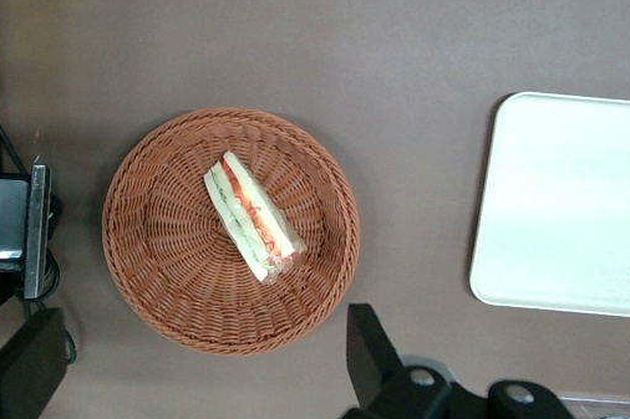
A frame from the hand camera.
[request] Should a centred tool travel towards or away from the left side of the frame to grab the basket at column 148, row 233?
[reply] towards
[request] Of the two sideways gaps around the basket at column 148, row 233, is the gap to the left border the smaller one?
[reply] yes
